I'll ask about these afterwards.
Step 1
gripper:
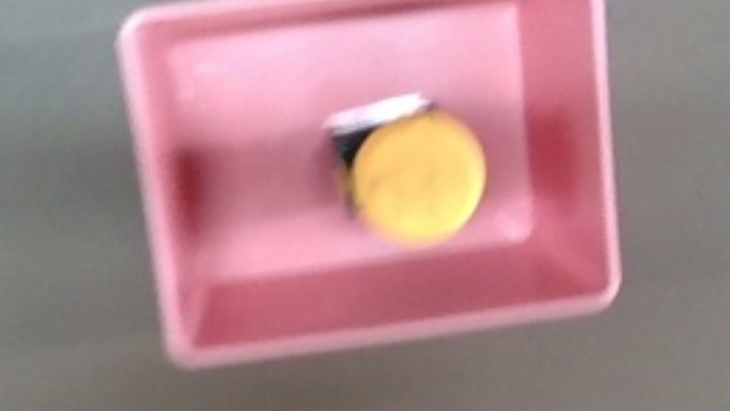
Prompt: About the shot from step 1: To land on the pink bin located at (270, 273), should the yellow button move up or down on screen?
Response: down

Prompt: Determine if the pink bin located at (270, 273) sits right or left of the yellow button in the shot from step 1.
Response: left

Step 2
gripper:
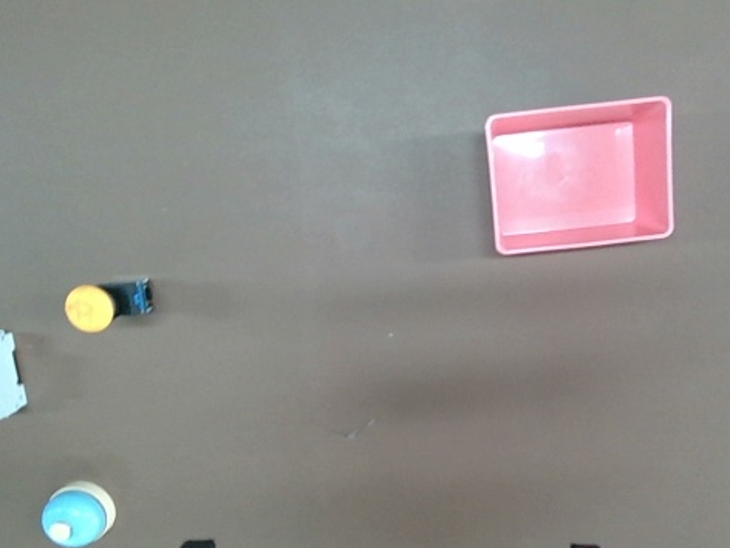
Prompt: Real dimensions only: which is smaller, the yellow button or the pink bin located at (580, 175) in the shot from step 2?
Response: yellow button

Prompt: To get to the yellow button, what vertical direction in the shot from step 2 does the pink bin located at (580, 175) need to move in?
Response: down

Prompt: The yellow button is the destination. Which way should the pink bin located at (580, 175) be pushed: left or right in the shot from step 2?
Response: left

